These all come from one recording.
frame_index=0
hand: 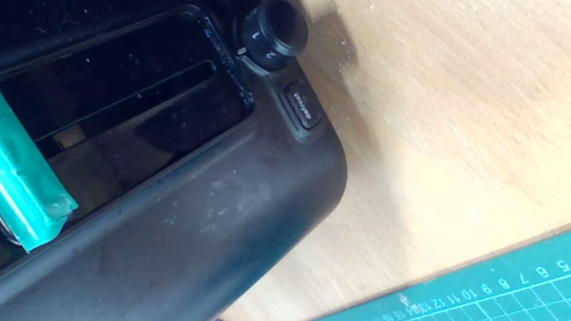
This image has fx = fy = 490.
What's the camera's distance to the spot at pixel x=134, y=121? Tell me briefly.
Depth: 20.4cm.
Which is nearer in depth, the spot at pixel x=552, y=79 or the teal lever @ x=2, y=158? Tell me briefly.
Looks like the teal lever @ x=2, y=158.
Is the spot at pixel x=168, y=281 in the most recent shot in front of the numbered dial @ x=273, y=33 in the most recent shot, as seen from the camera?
Yes.
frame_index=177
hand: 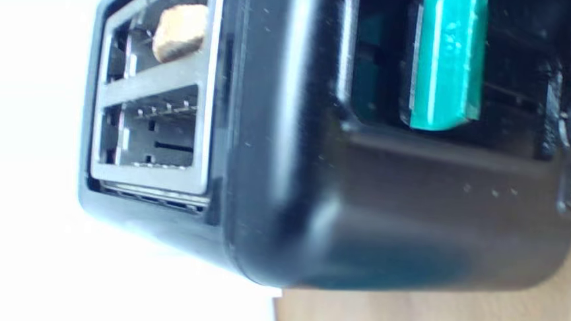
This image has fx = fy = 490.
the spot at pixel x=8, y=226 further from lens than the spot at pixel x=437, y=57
Yes.
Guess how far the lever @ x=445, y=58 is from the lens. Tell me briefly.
It's about 19.8cm away.
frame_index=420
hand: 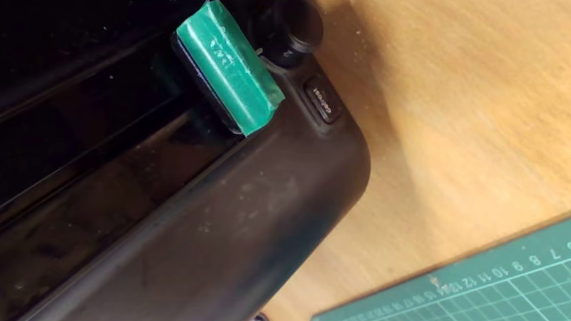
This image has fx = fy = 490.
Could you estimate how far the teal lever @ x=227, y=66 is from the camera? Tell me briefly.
I'd estimate 21.3cm.
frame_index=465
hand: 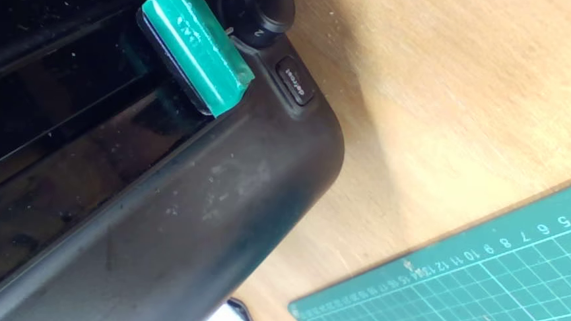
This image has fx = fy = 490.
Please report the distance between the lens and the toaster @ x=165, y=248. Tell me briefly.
Roughly 19.7cm from the viewpoint.
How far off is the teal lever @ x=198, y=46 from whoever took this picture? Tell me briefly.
Approximately 20.8cm.
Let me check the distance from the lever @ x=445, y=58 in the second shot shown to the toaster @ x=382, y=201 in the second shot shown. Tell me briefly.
Roughly 6.1cm in a straight line.
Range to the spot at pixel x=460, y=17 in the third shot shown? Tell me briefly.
25.4cm or so.
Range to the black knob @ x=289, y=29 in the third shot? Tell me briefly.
Roughly 24.7cm.
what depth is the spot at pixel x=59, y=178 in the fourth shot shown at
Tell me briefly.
Looks like 17.6cm.
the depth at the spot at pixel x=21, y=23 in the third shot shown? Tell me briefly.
I'd estimate 18.7cm.
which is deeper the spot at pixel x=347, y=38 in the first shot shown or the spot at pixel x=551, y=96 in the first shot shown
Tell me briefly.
The spot at pixel x=347, y=38 in the first shot shown, I'd say.
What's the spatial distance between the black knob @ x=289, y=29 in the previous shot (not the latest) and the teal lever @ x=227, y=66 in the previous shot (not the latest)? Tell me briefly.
Somewhere around 5.0cm.
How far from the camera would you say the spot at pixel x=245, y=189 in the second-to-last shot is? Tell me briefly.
Somewhere near 22.4cm.
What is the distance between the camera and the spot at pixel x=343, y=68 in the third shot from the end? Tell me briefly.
It's roughly 19.1cm from the lens.
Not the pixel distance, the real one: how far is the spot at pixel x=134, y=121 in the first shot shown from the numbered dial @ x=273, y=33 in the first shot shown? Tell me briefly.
approx 8.6cm
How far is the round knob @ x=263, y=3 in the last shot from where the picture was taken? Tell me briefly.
Around 24.5cm.
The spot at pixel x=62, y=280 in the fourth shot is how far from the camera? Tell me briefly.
Looks like 16.8cm.
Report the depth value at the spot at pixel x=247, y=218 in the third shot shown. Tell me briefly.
Somewhere near 22.2cm.
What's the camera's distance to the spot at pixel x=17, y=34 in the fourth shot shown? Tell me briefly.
That's 18.4cm.
